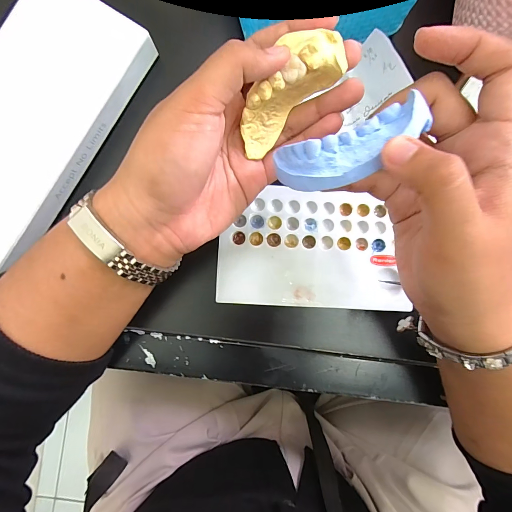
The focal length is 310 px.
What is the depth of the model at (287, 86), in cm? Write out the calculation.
Edges: (340, 34), (240, 134)
Real size ≈ 7.5 cm
Size in pixels = sqrt((340 - 240)^2 + (134 - 34)^2) = 141 px
Distance = focal length * real size / size in pixels = 310 * 7.5 / 141 = 16.5 cm
